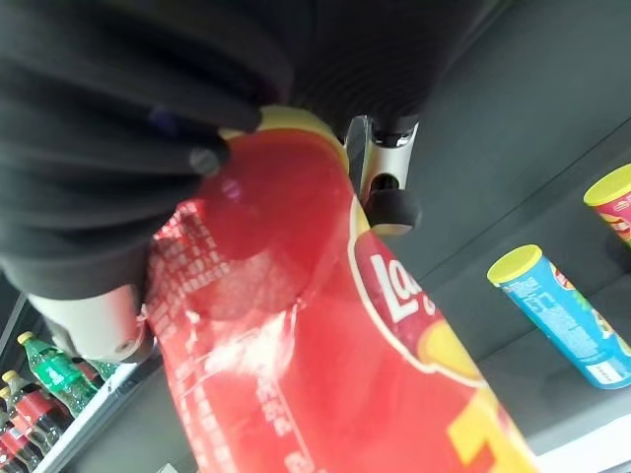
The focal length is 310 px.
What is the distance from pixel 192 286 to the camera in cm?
7.6

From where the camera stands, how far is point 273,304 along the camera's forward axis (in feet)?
0.232

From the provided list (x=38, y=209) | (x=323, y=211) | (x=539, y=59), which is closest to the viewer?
(x=38, y=209)

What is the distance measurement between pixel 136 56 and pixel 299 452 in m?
0.073

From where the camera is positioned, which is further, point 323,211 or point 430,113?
point 430,113

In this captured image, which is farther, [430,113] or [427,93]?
[430,113]

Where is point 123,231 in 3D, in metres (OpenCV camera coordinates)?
(-0.034, -0.004, 0.061)

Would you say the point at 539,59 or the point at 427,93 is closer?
the point at 427,93

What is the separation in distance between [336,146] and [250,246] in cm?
3.6

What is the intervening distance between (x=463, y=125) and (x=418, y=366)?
53.8cm

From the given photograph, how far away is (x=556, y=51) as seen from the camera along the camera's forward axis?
1.396 feet

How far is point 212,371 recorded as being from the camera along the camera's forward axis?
7.1cm

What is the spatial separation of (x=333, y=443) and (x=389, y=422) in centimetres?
1.2

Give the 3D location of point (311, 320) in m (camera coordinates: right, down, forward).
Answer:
(0.003, 0.015, 0.067)

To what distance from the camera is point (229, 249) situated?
0.075 meters

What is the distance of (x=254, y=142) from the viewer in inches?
3.06

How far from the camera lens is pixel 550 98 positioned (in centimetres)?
45.3

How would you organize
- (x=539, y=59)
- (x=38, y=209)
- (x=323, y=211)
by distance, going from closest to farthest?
(x=38, y=209) < (x=323, y=211) < (x=539, y=59)

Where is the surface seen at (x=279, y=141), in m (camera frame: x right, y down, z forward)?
(-0.005, -0.028, 0.078)

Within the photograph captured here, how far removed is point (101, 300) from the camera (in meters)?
0.071

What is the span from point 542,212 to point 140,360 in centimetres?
61.6

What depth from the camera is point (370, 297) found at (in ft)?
0.227

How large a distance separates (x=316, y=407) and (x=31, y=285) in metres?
0.063
